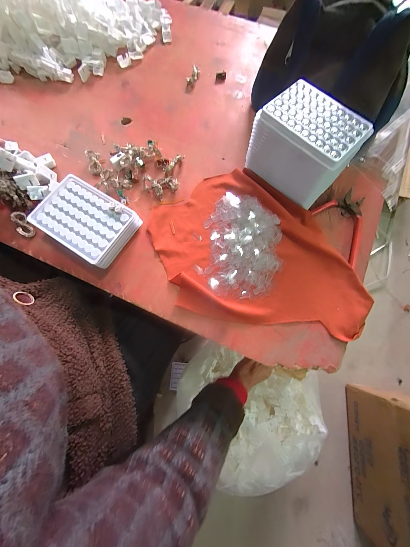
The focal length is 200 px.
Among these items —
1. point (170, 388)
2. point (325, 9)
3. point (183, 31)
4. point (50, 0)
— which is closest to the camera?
point (325, 9)

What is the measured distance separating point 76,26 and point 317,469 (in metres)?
1.337

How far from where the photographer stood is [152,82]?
1.379ft

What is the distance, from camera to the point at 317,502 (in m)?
0.635

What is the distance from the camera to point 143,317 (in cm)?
32.2

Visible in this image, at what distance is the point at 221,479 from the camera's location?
1.464 ft

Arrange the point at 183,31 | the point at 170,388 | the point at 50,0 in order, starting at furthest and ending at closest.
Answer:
the point at 170,388
the point at 183,31
the point at 50,0

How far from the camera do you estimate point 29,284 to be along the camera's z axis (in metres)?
0.295

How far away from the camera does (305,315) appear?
0.286 m

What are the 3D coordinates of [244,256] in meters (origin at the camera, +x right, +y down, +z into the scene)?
(0.060, -0.026, 0.306)

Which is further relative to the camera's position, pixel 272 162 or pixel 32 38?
pixel 32 38

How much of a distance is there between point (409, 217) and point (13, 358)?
1400 millimetres

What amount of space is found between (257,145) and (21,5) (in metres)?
0.536

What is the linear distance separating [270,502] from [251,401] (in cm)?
45.6

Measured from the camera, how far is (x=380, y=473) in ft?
1.775

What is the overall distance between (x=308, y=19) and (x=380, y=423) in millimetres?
894

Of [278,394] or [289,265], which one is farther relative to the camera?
[278,394]

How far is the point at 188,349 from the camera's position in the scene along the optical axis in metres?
0.757

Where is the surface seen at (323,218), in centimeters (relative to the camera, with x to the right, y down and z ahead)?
(19.7, -9.3, 33.3)

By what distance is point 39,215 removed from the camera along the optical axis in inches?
11.63

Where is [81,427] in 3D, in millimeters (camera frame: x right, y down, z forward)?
(-141, 176, 232)

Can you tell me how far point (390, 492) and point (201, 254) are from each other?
779 millimetres

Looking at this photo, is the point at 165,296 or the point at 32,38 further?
the point at 32,38
